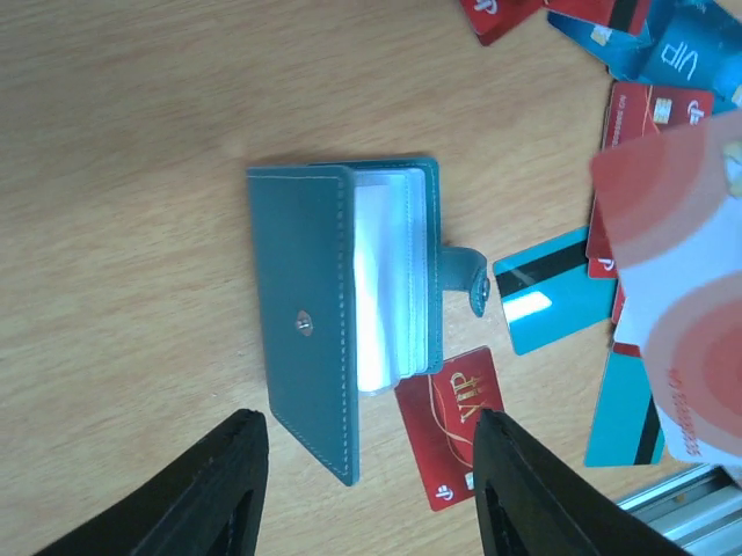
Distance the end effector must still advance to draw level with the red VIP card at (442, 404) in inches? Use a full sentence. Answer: Moving straight along its axis, the tool tip reaches the level of the red VIP card at (442, 404) after 4.4 inches.
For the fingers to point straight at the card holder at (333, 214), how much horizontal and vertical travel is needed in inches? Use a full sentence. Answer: Lining the jaws up with the card holder requires a translation of 0.5 inches left and 1.1 inches up.
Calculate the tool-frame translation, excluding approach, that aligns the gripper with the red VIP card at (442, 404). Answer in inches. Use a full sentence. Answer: The alignment correction needed for the red VIP card at (442, 404) in gripper coordinates is 1.4 inches right and 3.6 inches down.
